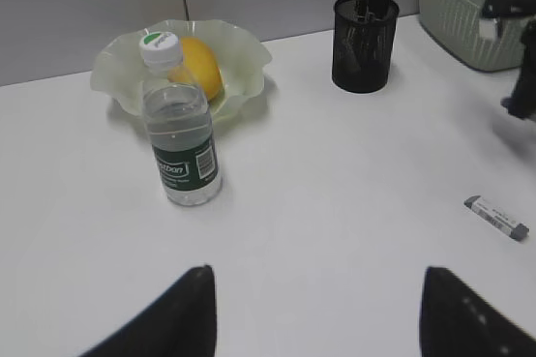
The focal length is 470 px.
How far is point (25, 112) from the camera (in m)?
0.589
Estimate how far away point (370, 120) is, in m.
0.592
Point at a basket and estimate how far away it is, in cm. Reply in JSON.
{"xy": [452, 28], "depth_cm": 69.0}
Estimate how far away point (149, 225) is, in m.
0.465
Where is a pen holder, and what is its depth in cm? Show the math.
Pixel: (361, 43)
Endpoints: (334, 39), (391, 49)
Apparent size = sqrt((391 - 334)**2 + (49 - 39)**2) = 58 px
Actual size ~ 7.4 cm
Depth = focal length * actual size / apparent size = 470 * 7.4 / 58 = 60.0 cm
